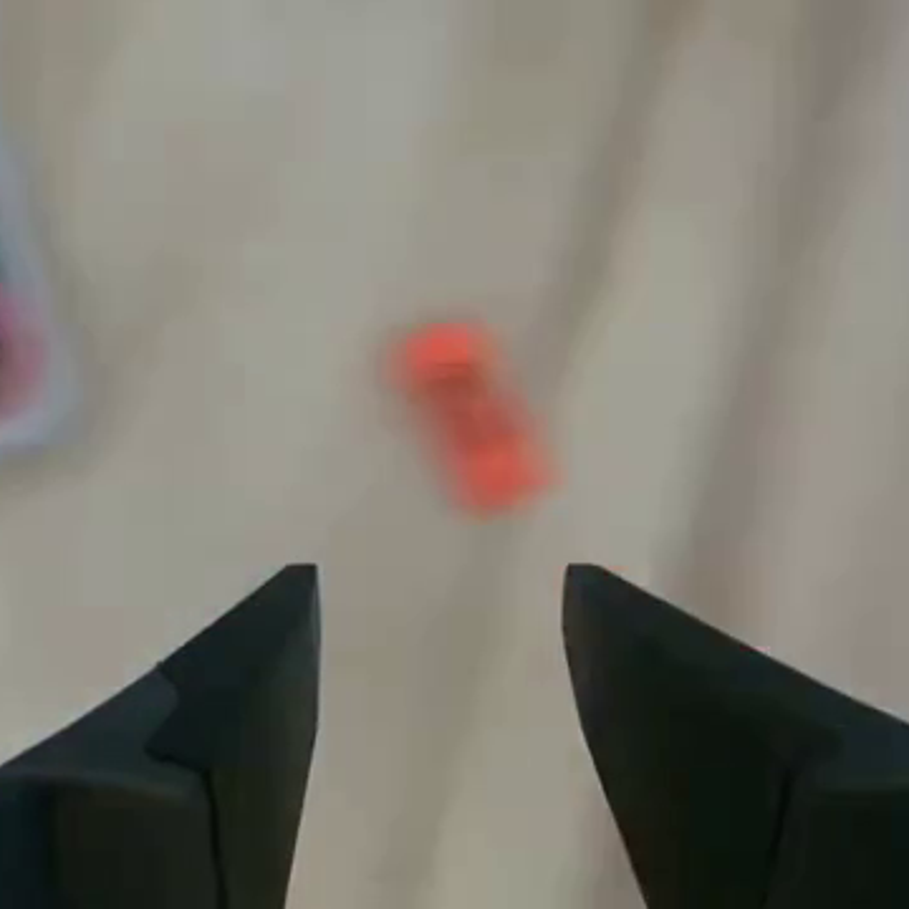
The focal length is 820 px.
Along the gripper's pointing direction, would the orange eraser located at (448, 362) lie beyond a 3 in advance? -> Yep
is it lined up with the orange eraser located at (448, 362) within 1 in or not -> Yep
